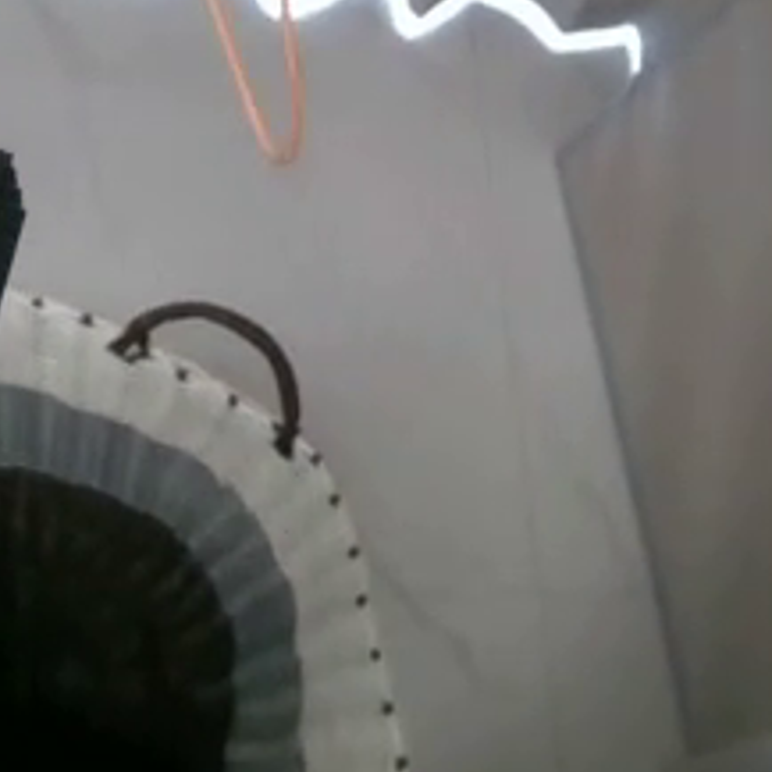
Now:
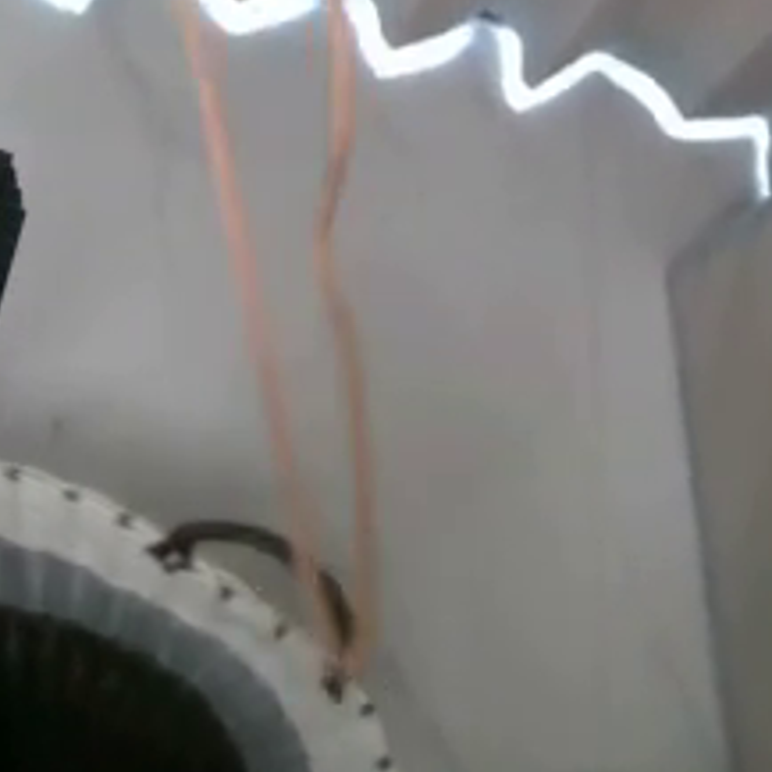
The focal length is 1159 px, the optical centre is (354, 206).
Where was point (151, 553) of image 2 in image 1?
[111, 349]
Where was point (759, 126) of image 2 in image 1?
[631, 34]
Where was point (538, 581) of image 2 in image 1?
[463, 440]
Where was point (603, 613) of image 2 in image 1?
[524, 464]
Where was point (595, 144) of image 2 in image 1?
[482, 60]
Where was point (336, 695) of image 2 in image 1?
[286, 454]
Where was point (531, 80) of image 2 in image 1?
[419, 9]
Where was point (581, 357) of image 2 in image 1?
[483, 245]
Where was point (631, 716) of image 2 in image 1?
[558, 550]
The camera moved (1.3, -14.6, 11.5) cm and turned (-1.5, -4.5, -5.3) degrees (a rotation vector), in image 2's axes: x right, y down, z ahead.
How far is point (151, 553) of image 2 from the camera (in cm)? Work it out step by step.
In image 1: (111, 349)
Lens distortion: small
With the camera's turn undone = (111, 349) rotated by (1.5, 4.5, 5.3) degrees = (195, 298)
Shift in y = 298 - 553 = -255 px
Pixels from centre = 298 - 206 = 92 px
Depth = (focal length × move down - pixels from centre × move ahead) / shift = (1159 × (-14.6) - 92 × 11.5) / (-255) = (-16921.4 - 1058) / (-255) = -17979.4 / (-255) = 70.5 cm
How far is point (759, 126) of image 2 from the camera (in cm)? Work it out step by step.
In image 1: (631, 34)
Lens distortion: small
With the camera's turn undone = (631, 34) rotated by (1.5, 4.5, 5.3) degrees = (747, 30)
Shift in y = 30 - 126 = -96 px
Pixels from centre = 30 - 206 = -176 px
Depth = (focal length × move down - pixels from centre × move ahead) / shift = (1159 × (-14.6) - (-176) × 11.5) / (-96) = (-16921.4 - (-2024)) / (-96) = -14897.4 / (-96) = 155.2 cm
